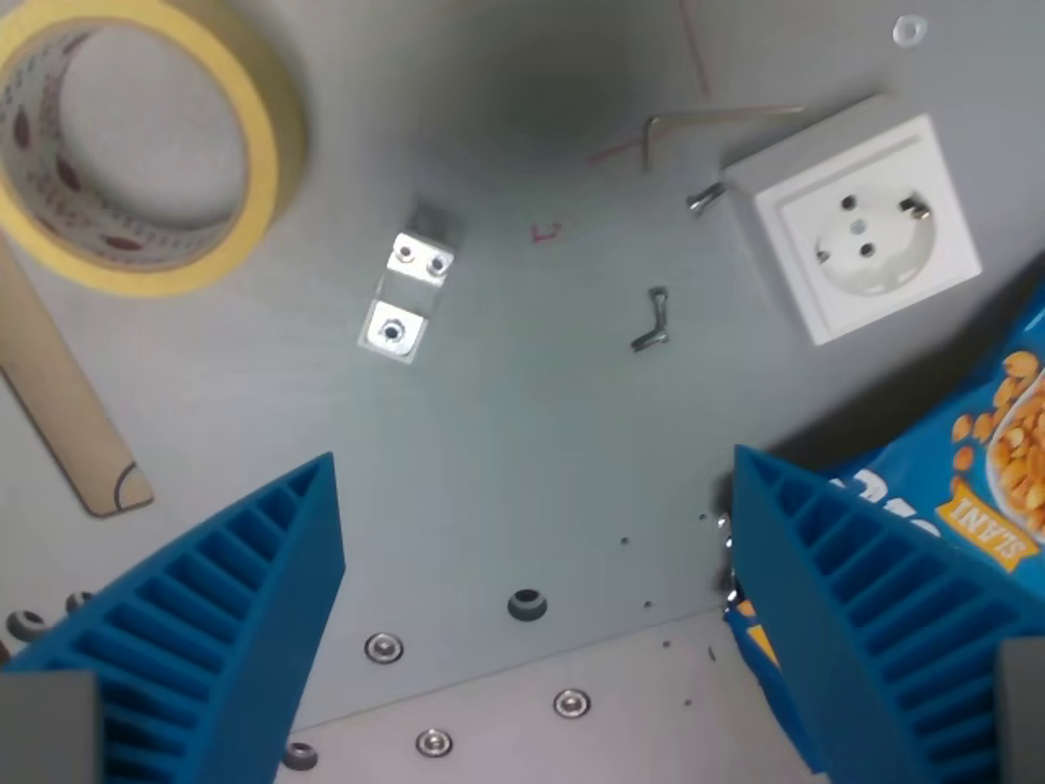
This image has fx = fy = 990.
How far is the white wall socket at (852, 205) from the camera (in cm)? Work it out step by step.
Physical span: about 7.4 cm
Endpoints: (816, 125), (900, 310)
Span in the image = sqrt((900 - 816)^2 + (310 - 125)^2) = 203 px
Depth = focal length * physical span / span in the image = 990 * 7.4 / 203 = 36.1 cm
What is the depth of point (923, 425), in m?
0.379
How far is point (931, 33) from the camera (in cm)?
35.8
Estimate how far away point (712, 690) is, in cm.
48.2
